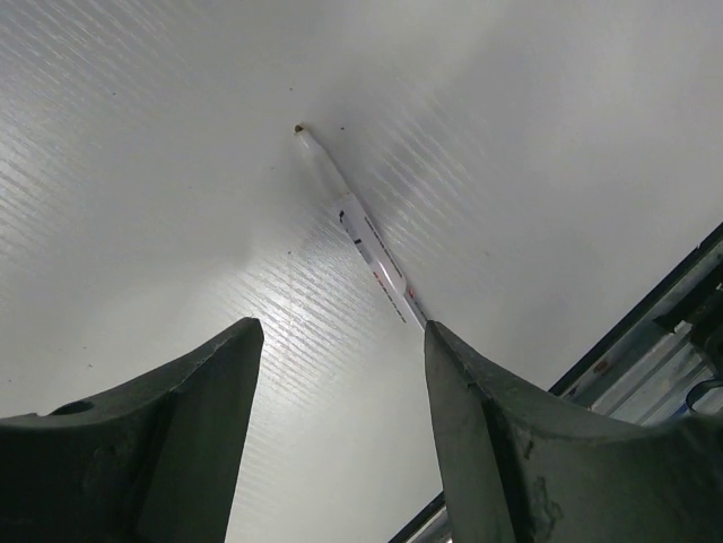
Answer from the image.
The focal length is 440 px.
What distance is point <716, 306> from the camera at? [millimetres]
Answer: 248 millimetres.
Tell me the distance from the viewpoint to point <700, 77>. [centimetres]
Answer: 18.9 centimetres.
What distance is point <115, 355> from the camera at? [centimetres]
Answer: 17.2 centimetres.
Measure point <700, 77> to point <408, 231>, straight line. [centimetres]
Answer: 14.4 centimetres.
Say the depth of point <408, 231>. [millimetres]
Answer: 183 millimetres.
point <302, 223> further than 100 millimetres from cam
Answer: Yep.
